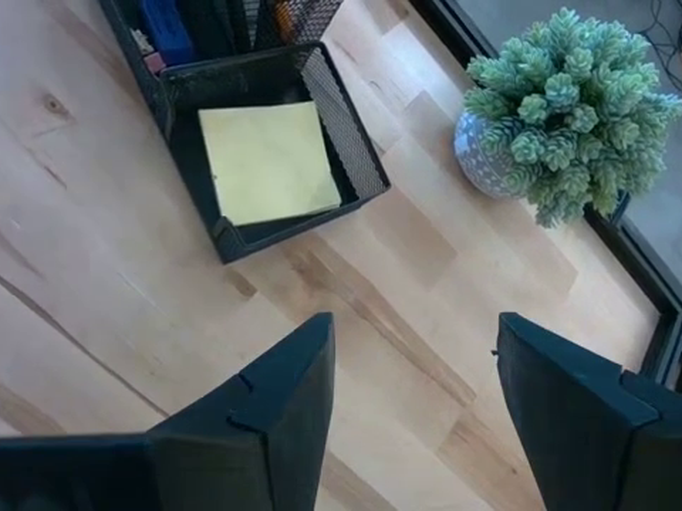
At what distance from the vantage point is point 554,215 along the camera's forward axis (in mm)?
330

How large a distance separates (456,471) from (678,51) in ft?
8.739

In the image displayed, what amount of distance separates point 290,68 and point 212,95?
56mm

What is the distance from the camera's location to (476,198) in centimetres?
38.7

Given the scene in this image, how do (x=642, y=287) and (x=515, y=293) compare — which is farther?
(x=642, y=287)

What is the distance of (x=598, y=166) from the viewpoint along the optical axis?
0.292 metres

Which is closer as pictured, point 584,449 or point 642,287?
point 584,449

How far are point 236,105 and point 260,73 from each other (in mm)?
29

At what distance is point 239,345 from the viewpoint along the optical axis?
0.289 meters

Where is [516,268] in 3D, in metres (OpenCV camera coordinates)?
(0.153, 0.012, 0.390)

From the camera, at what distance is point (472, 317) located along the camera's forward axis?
1.185ft

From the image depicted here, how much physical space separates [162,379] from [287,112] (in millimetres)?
191

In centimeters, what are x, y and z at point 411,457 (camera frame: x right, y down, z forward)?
(4.9, 14.1, 31.8)

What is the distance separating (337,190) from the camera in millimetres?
334

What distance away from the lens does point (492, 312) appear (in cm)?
37.0

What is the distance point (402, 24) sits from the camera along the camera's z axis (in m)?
0.390

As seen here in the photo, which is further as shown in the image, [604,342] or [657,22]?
[657,22]
